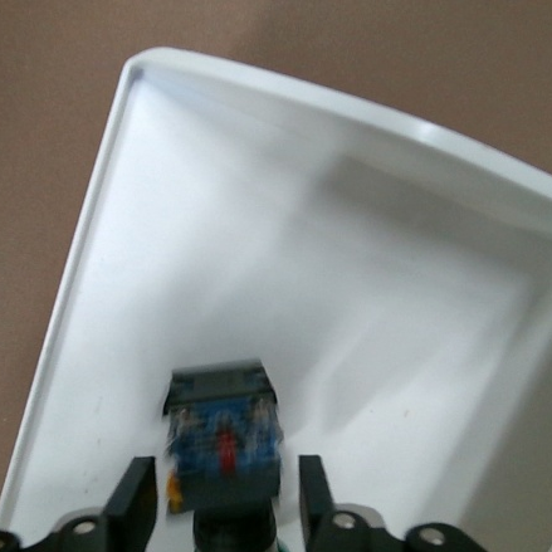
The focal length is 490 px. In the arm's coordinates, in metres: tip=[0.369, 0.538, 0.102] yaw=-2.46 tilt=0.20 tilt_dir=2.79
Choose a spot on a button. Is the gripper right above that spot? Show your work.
Button: pixel (224, 433)
Going straight down, the gripper lands at: (226, 480)
Error right in the picture: about 0.001 m
Error up in the picture: about 0.017 m
Picture right, in the arm's axes = (cos(yaw), sin(yaw)) = (cos(-2.46), sin(-2.46)) = (-0.777, -0.630)
Picture up, in the arm's axes = (-sin(yaw), cos(yaw)) = (0.630, -0.777)
Move = error right * picture right + error up * picture up = 0.001 * (-0.777, -0.630) + 0.017 * (0.630, -0.777) = (0.010, -0.014) m
Goal = tip + move = (0.369, 0.538) + (0.010, -0.014) = (0.379, 0.524) m
Length of the move = sqrt(0.010^2 + (-0.014)^2) = 0.017 m
Lined up (within 0.02 m)? 0.017 < 0.02, so yes
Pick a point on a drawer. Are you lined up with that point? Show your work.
Drawer: pixel (382, 291)
Going straight down, the gripper lands at: (226, 480)
Error right in the picture: about 0.072 m
Error up in the picture: about 0.048 m
Picture right, in the arm's axes = (cos(yaw), sin(yaw)) = (cos(-2.46), sin(-2.46)) = (-0.777, -0.630)
Picture up, in the arm's axes = (-sin(yaw), cos(yaw)) = (0.630, -0.777)
Move = error right * picture right + error up * picture up = 0.072 * (-0.777, -0.630) + 0.048 * (0.630, -0.777) = (-0.026, -0.083) m
Goal = tip + move = (0.369, 0.538) + (-0.026, -0.083) = (0.343, 0.455) m
Length of the move = sqrt((-0.026)^2 + (-0.083)^2) = 0.087 m
Lined up (within 0.02 m)? 0.087 >= 0.02, so no
